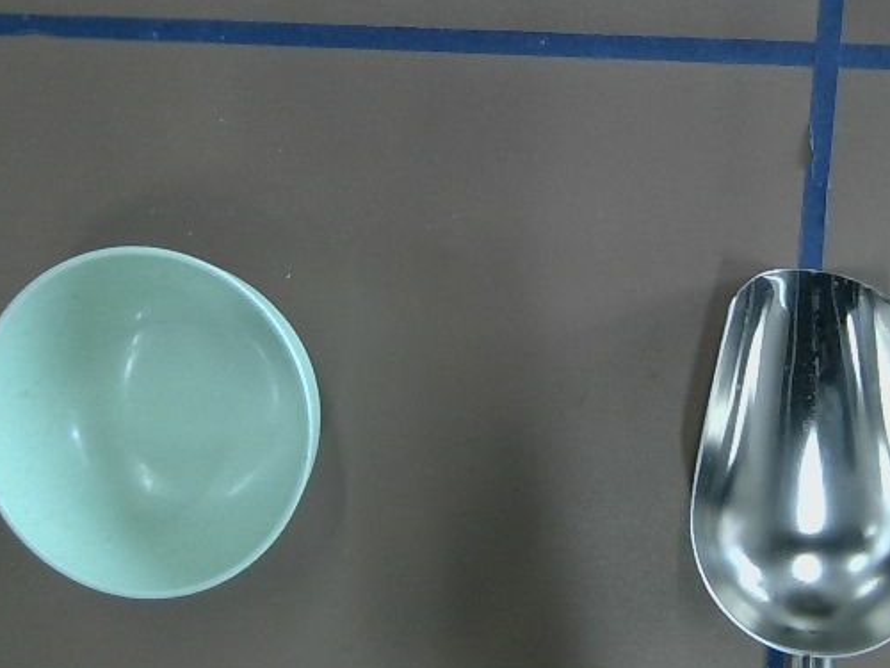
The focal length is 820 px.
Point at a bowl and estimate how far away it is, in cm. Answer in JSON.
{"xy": [150, 391], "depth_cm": 36.1}
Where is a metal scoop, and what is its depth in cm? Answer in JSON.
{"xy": [814, 503], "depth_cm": 32.8}
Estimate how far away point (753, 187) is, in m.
0.346
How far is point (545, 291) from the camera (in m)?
0.355
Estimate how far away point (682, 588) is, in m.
0.359
